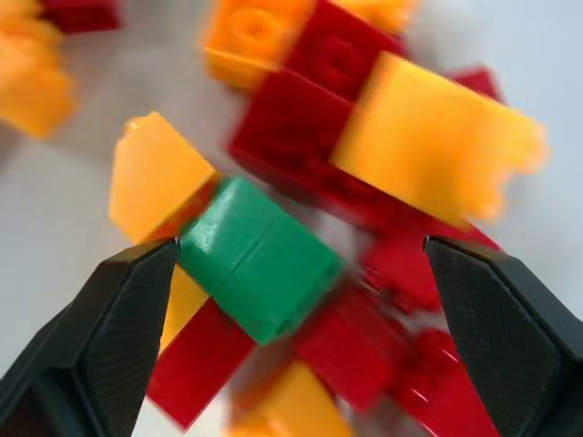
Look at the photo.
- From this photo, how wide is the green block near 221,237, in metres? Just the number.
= 0.017
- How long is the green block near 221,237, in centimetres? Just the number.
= 3.1
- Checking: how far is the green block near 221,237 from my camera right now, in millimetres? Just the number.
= 100
